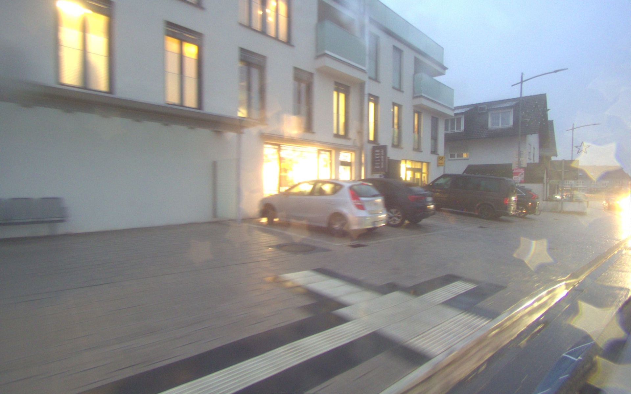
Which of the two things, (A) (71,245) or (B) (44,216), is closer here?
(A) (71,245)

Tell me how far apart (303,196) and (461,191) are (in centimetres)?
993

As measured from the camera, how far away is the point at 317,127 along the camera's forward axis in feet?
46.0

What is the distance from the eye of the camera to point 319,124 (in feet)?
46.3

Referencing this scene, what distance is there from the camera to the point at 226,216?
10.9m

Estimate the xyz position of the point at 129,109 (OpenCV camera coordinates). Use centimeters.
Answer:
(-418, -186, 751)

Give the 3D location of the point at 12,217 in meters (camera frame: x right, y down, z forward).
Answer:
(-6.62, 0.53, 7.23)

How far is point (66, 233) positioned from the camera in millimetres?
7917

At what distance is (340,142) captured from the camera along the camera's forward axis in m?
15.2

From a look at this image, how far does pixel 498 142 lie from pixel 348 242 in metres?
28.8

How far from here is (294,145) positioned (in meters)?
13.6

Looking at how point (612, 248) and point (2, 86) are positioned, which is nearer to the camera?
point (2, 86)

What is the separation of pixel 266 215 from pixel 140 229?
359 cm

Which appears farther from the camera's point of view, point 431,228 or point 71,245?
point 431,228

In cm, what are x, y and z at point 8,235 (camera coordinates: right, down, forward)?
(-668, 90, 720)

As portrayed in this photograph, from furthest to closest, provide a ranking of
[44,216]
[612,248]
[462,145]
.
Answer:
[462,145]
[612,248]
[44,216]

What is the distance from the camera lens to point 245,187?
37.9 ft

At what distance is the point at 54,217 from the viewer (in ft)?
25.4

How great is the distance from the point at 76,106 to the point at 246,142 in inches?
212

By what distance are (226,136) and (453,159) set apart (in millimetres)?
28159

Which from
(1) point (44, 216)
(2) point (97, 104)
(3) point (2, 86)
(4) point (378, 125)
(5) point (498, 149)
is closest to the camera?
(3) point (2, 86)

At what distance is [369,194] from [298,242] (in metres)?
2.24

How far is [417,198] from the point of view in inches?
407
